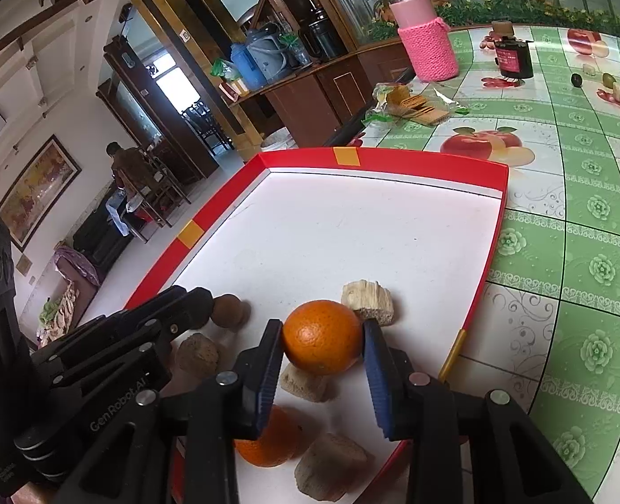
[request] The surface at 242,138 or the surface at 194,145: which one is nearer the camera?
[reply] surface at 242,138
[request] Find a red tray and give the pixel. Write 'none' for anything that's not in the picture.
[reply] 417,161
